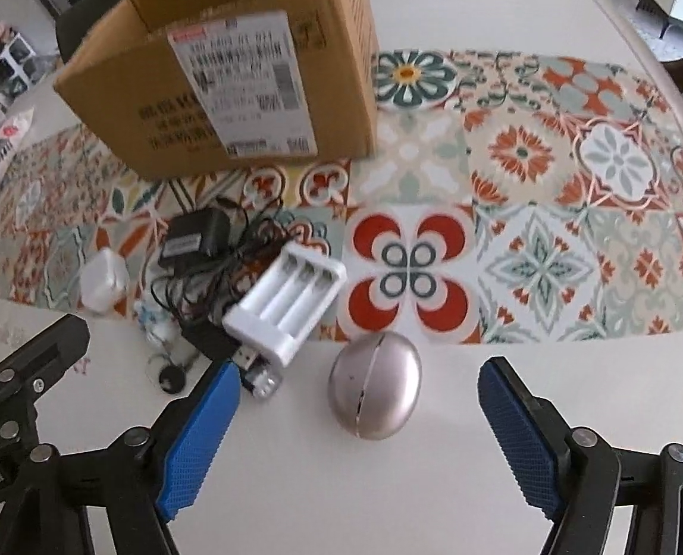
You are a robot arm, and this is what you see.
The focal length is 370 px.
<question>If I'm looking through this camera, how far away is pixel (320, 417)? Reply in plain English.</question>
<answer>Around 21.9 centimetres.</answer>
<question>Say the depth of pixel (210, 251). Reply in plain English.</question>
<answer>About 24.4 centimetres from the camera.</answer>
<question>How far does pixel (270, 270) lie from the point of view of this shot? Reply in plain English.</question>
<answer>I'd say 24.2 centimetres.</answer>
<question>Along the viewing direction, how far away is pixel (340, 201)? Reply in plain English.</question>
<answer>Looks like 27.0 centimetres.</answer>
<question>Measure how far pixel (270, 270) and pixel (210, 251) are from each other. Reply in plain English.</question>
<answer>About 4.6 centimetres, straight-line.</answer>
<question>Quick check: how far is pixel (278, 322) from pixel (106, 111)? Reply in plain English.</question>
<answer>Somewhere around 21.3 centimetres.</answer>
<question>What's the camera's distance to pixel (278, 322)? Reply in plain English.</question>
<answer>It's 22.0 centimetres away.</answer>
